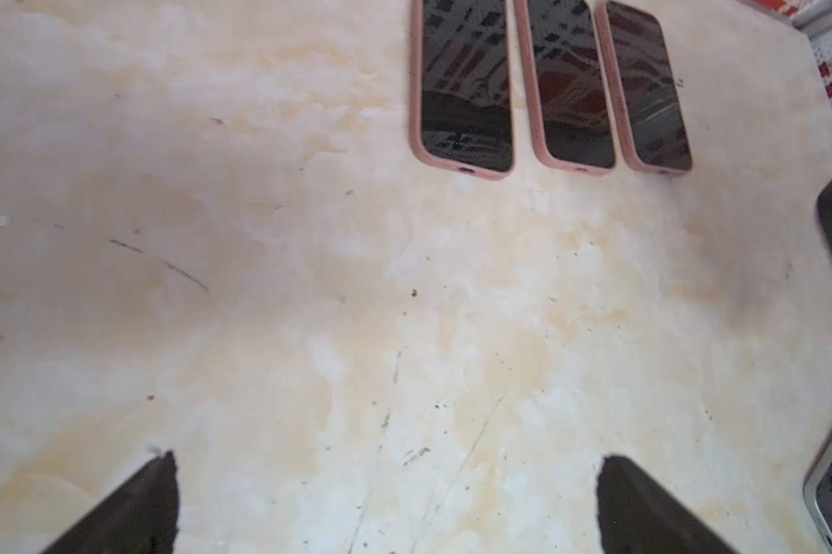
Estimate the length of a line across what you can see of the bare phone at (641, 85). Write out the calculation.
True size ≈ 15.0 cm
Edges: (625, 4), (660, 173)
Apparent size = sqrt((660 - 625)^2 + (173 - 4)^2) = 173 px
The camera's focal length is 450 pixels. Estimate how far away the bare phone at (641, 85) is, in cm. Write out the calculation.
Distance = focal length * true size / apparent size = 450 * 15.0 / 173 = 39.0 cm
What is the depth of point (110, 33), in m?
0.225
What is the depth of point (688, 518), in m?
0.076
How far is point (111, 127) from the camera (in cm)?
21.4
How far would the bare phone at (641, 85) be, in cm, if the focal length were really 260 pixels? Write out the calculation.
Distance = focal length * true size / apparent size = 260 * 15.0 / 173 = 22.5 cm
